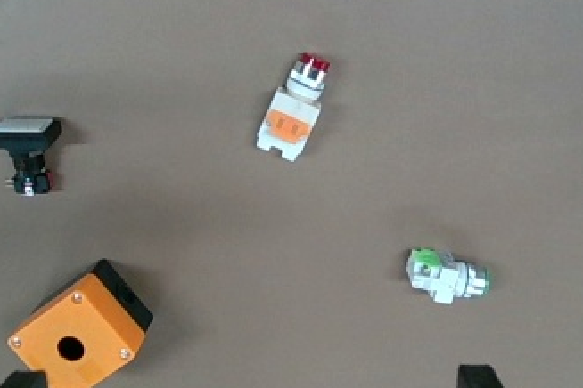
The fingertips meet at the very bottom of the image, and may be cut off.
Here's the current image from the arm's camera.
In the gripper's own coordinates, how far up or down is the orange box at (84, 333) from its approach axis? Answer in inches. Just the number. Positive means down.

5.1

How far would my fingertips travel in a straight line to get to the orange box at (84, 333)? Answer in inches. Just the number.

16.0

